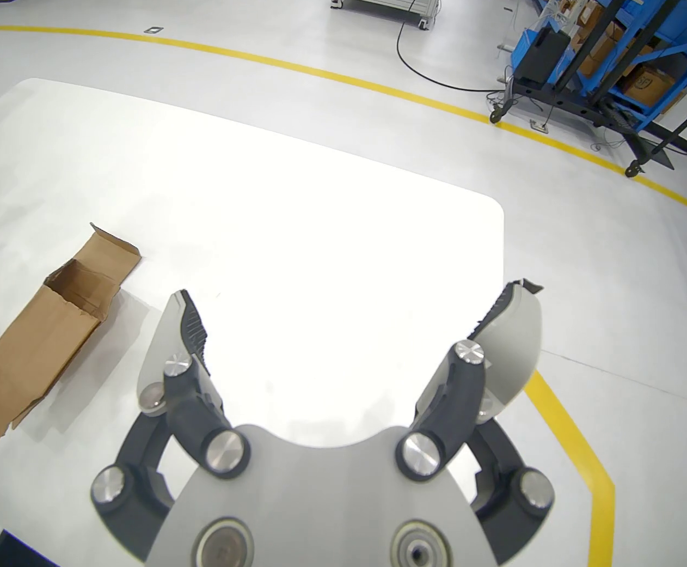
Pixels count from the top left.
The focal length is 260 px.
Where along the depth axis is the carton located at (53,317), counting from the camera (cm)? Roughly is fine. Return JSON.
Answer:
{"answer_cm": 23}
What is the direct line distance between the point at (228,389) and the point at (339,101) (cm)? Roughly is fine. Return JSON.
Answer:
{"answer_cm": 184}
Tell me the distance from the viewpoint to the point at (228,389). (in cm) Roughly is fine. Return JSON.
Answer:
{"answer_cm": 28}
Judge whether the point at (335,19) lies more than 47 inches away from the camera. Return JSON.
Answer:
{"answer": true}
